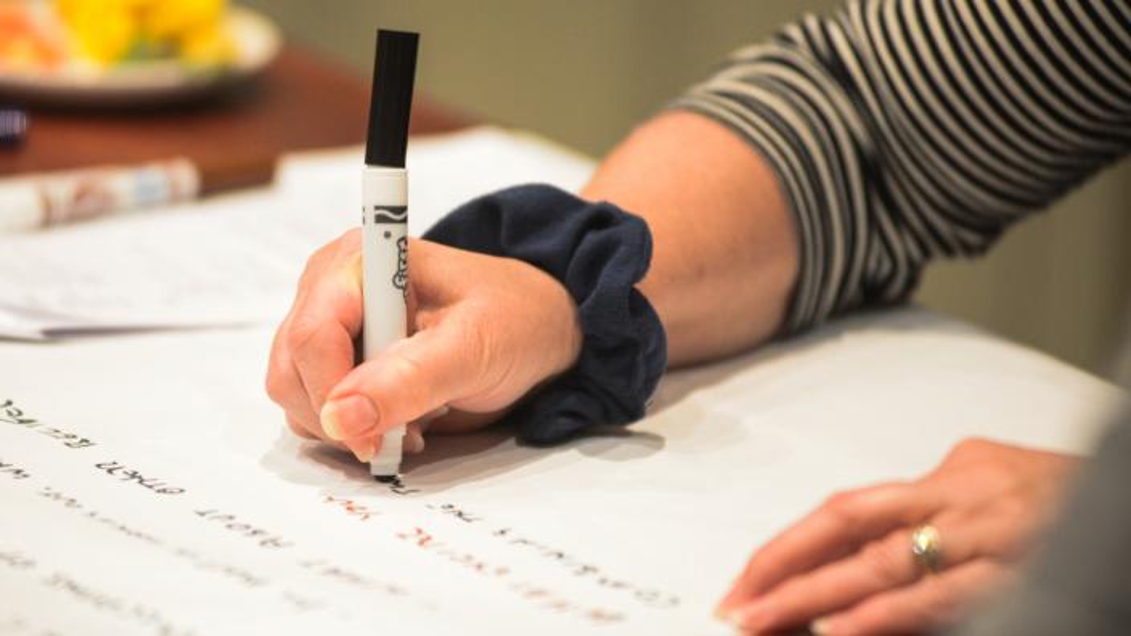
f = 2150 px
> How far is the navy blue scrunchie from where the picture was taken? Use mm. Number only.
751
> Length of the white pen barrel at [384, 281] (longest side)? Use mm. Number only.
98
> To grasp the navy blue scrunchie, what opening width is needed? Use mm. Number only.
91
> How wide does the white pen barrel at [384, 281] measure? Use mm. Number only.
14
